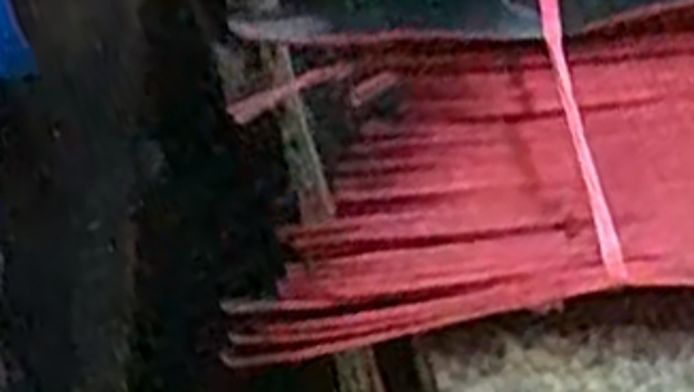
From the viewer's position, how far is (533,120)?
460 millimetres

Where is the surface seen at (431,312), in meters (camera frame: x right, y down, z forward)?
(0.024, 0.033, 0.437)

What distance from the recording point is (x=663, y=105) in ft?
1.544

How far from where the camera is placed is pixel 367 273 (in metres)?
0.447

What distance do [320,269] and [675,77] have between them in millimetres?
127

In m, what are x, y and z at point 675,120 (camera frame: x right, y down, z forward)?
(0.102, -0.024, 0.470)

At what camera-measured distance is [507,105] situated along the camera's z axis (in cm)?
46.2

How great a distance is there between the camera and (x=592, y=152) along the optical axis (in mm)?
458

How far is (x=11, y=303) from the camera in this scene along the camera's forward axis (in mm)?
808

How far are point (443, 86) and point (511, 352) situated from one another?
0.084 m

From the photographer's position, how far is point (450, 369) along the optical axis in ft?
1.517

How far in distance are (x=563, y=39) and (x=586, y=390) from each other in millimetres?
107

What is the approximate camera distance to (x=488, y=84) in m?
0.466

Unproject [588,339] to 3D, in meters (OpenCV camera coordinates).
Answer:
(0.075, 0.045, 0.472)

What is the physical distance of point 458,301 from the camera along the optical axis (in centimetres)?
43.5
